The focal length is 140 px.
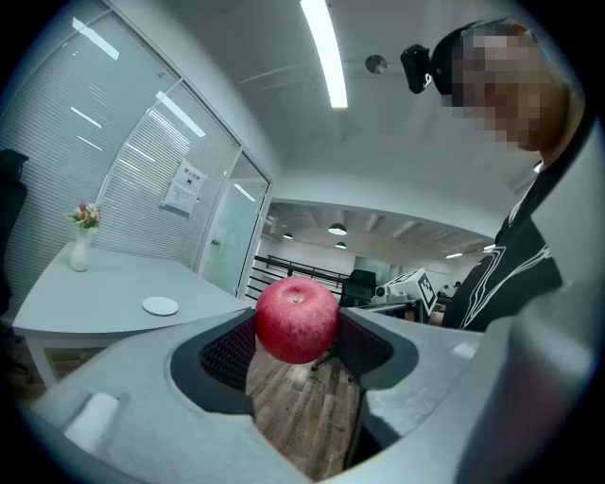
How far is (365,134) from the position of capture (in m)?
2.274

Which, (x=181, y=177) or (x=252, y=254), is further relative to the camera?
(x=252, y=254)

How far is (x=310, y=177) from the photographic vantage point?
8.357 ft

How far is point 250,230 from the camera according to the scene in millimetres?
2452

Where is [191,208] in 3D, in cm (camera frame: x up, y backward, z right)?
(33.8, -128.4, -116.1)

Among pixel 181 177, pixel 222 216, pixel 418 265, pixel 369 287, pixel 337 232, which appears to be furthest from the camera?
pixel 418 265

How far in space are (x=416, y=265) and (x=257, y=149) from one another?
21.916 feet

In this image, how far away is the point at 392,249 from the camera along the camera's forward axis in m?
5.338

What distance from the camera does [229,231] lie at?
2.061 meters

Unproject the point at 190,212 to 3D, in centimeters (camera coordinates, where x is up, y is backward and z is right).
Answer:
(29.7, -128.3, -117.0)

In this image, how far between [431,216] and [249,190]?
118.60 inches

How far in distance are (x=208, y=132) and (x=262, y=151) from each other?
1.043 m

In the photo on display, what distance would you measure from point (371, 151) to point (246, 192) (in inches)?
95.22

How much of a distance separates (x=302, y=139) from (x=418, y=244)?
602.6 cm

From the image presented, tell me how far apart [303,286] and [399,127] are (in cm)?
323.3

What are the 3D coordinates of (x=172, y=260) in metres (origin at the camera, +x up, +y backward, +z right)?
(-0.202, -1.127, -1.269)

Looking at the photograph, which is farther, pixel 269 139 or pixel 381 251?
pixel 381 251

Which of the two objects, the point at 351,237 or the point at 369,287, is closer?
the point at 369,287

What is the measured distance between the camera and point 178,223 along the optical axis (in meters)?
1.181

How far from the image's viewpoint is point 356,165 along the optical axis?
2330 millimetres

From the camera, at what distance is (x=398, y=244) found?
17.470ft

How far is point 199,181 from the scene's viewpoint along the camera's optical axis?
1.296m

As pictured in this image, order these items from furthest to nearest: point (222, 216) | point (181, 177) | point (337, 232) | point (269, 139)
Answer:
point (337, 232)
point (269, 139)
point (222, 216)
point (181, 177)
